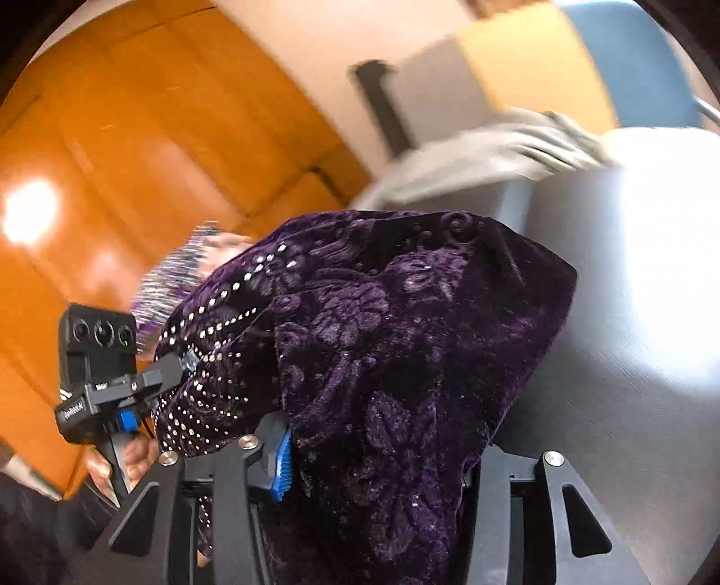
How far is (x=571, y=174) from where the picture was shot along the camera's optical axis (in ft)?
0.996

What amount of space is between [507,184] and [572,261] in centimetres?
25.2

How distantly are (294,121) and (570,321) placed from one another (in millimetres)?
1512

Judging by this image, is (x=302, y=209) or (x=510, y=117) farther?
(x=302, y=209)

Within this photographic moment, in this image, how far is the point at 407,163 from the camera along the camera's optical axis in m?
0.943

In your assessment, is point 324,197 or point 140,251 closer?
point 140,251

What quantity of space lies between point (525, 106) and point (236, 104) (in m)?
1.240

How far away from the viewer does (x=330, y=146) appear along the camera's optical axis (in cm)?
132.1

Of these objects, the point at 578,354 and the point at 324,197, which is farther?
the point at 324,197

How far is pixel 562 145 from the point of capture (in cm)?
49.4

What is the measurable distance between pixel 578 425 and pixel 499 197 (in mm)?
376

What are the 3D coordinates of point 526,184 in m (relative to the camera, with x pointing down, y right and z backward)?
(-0.219, 0.279, -0.364)

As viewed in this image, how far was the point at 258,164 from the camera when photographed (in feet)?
3.534

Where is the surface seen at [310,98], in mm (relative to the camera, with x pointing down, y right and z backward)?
(-1238, -274, -1216)

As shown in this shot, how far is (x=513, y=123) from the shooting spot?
591mm

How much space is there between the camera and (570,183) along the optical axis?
0.292m

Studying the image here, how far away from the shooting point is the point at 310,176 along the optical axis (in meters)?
1.249
